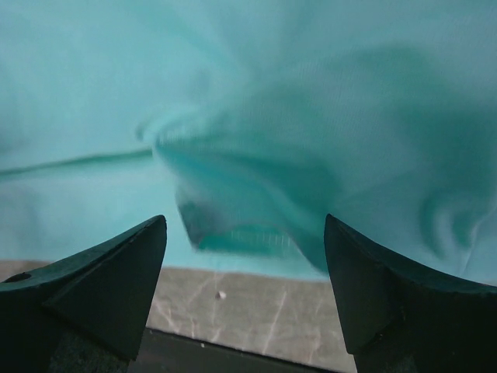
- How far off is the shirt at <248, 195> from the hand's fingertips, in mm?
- I'd put it at 19 millimeters.
